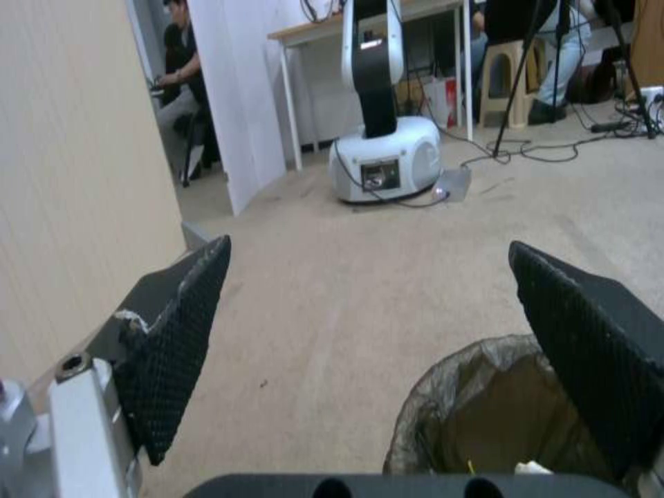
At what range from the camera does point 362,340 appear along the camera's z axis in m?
0.80

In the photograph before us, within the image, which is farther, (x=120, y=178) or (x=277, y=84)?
(x=277, y=84)

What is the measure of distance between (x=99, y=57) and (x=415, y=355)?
1.27 metres

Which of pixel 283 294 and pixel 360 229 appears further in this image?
pixel 360 229

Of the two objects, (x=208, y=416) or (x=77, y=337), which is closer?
(x=208, y=416)

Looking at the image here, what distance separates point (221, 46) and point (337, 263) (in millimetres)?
1162

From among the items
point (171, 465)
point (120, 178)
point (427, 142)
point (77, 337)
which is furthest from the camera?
point (427, 142)

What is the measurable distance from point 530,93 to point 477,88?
1.250ft

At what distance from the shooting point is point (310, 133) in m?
2.67

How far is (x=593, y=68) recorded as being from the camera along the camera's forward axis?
7.333ft

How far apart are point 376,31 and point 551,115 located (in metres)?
1.31

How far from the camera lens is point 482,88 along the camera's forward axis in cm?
225.0

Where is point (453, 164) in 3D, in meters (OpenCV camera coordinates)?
(0.621, -0.356, 1.773)

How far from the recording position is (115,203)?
119.3 cm

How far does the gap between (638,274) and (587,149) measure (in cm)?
98.6

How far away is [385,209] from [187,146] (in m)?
1.83

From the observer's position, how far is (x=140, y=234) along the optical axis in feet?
4.23

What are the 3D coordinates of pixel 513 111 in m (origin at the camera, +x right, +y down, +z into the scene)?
(1.117, -0.677, 2.110)

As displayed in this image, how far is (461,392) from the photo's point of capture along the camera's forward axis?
325 mm

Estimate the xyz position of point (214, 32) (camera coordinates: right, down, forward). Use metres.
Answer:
(-0.597, -0.822, 1.650)

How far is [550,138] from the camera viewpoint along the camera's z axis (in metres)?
1.80

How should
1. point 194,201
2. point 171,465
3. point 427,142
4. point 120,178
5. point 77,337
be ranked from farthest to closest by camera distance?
1. point 194,201
2. point 427,142
3. point 120,178
4. point 77,337
5. point 171,465

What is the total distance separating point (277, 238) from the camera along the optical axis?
1.42 m
